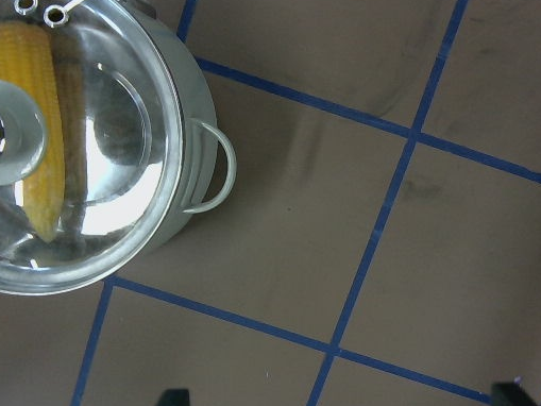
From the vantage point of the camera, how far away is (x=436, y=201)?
481 millimetres

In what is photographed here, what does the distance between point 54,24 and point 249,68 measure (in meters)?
0.169

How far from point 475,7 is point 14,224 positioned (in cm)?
44.3

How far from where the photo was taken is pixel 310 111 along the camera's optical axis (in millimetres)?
478

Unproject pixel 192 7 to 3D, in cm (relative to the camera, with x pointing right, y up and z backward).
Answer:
(-7.3, 18.4, -47.2)

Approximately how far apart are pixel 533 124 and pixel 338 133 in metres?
0.189

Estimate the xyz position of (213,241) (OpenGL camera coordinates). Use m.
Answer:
(-0.058, -0.040, -0.506)

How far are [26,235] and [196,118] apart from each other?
0.540 ft

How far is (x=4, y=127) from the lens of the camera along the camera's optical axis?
31.2 cm

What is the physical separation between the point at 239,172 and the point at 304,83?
0.108 meters

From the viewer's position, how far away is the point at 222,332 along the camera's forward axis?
1.707 ft

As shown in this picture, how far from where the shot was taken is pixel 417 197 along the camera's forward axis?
1.581ft

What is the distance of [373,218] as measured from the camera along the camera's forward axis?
0.489m

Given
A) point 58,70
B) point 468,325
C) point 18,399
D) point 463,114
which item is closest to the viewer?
point 58,70

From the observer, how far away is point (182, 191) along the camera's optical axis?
0.371m

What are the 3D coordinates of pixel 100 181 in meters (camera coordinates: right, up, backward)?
(-0.140, 0.018, -0.418)

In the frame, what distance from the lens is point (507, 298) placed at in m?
0.490

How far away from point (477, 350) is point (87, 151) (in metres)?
0.426

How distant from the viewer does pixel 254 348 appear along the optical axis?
52.0cm

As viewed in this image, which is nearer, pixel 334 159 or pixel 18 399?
pixel 334 159

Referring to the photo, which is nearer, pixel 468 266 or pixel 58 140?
pixel 58 140

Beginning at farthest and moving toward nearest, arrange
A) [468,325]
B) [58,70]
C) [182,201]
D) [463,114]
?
[468,325] > [463,114] > [58,70] > [182,201]

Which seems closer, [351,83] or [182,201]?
[182,201]
